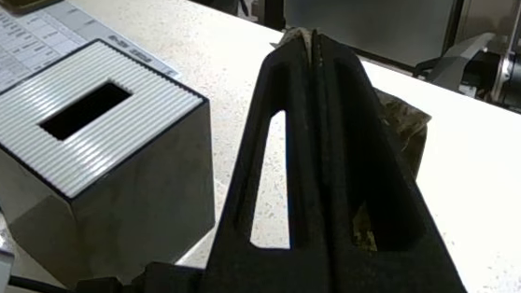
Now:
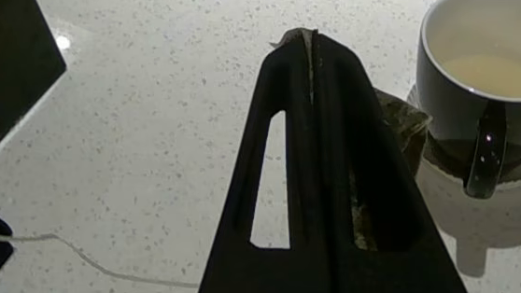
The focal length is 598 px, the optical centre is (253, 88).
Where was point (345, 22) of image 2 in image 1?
[463, 237]
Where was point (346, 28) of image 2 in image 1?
[464, 242]
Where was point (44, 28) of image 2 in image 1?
[212, 193]
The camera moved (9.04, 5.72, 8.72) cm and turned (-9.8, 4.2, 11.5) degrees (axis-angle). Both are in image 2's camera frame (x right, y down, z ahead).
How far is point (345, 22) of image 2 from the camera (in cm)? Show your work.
In image 1: (463, 237)
Lens distortion: small
Without the rotation = (463, 237) rotated by (9.8, -4.2, -11.5) degrees = (425, 92)
Parallax in x = 425 - 345 = 80 px
Pixels from centre = 425 - 253 = 172 px
Depth = (focal length * move right - pixels from centre * move ahead) / parallax = (598 * 9.04 - 172 * 8.72) / 80 = (5405.92 - 1499.84) / 80 = 3906.08 / 80 = 48.8 cm
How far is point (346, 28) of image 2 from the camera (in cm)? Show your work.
In image 1: (464, 242)
Lens distortion: small
Without the rotation = (464, 242) rotated by (9.8, -4.2, -11.5) degrees = (427, 96)
Parallax in x = 427 - 346 = 81 px
Pixels from centre = 427 - 253 = 174 px
Depth = (focal length * move right - pixels from centre * move ahead) / parallax = (598 * 9.04 - 174 * 8.72) / 81 = (5405.92 - 1517.28) / 81 = 3888.64 / 81 = 48.0 cm
